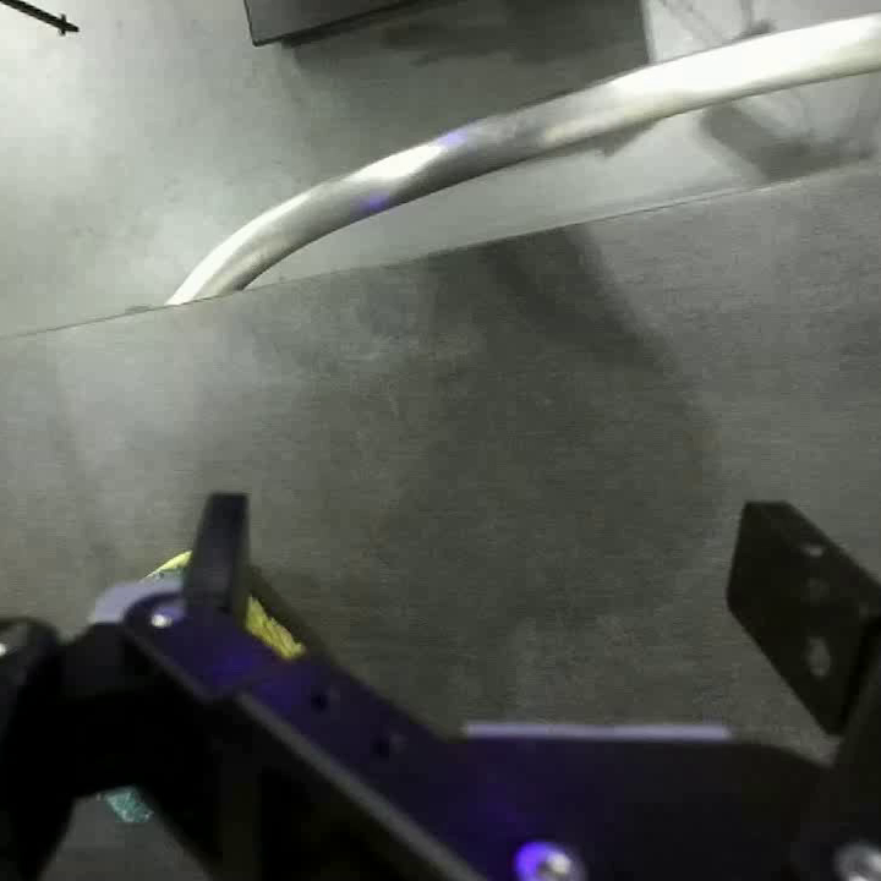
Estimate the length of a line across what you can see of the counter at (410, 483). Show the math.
Real size ≈ 18.9 cm
Opposite edges: (369, 269), (456, 720)
Size in pixels = √((456 − 369)² + (720 − 269)²) = 459 px
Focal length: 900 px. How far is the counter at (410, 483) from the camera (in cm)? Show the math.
Depth = focal length × real size / size in pixels = 900 × 18.9 / 459 = 37.1 cm
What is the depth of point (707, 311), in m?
0.321
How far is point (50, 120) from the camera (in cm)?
106.1
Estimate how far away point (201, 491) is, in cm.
37.8
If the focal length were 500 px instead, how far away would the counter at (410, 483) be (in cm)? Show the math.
Depth = focal length × real size / size in pixels = 500 × 18.9 / 459 = 20.6 cm
